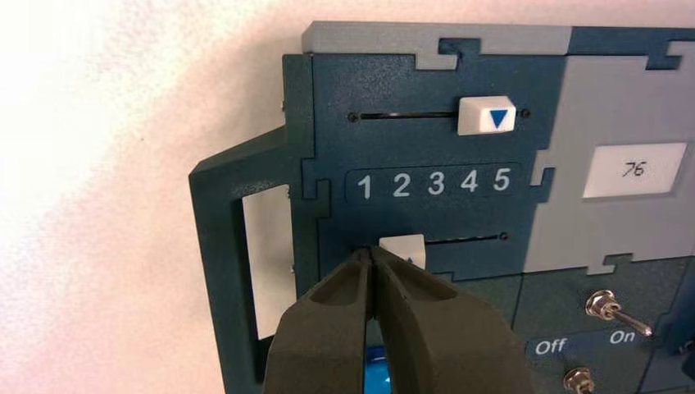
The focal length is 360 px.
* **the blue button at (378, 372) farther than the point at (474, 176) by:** 23 mm
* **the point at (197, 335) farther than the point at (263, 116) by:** 47 mm
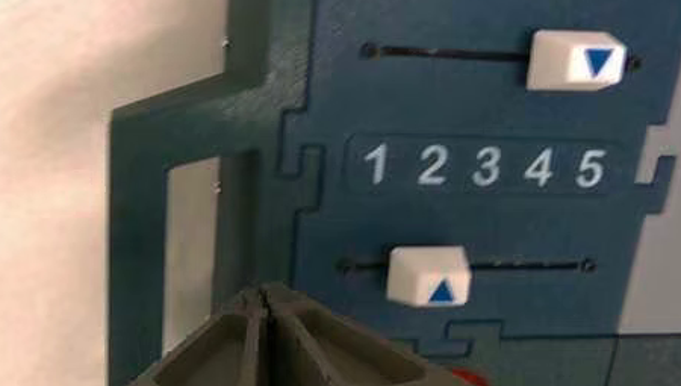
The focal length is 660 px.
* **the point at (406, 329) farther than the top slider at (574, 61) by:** 26 mm
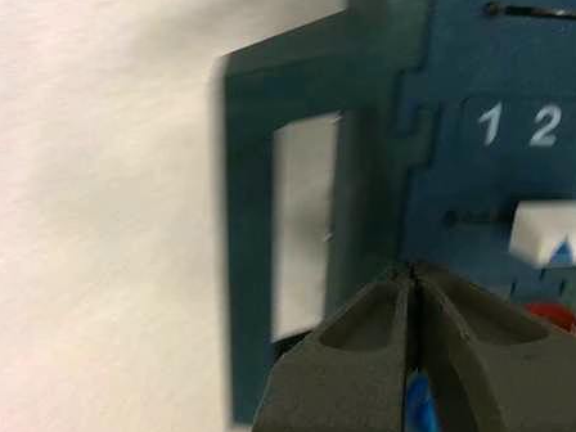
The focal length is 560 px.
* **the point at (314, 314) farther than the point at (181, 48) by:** 63 mm
